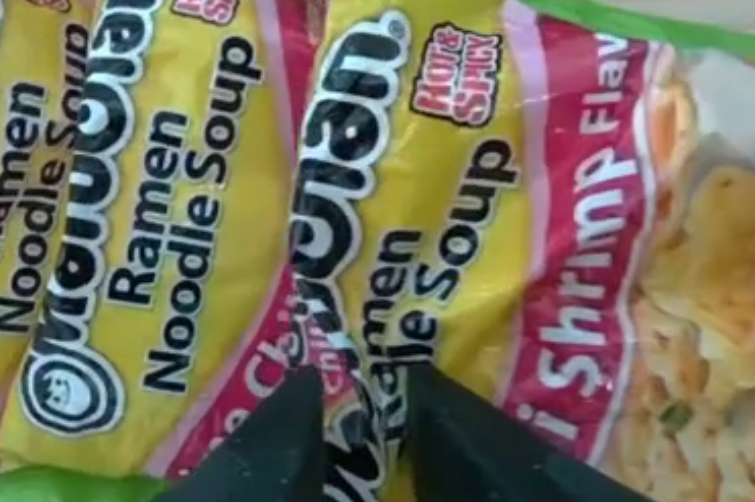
Prompt: How much lateral travel brings the tool tip in line with the yellow-green Maruchan packet at pixel <165, 342>? In mm, please. Count right as positive.
Response: -36

Prompt: What distance along the pointing axis separates the jaws from the yellow-green Maruchan packet at pixel <165, 342>? In mm, please.
Response: 7

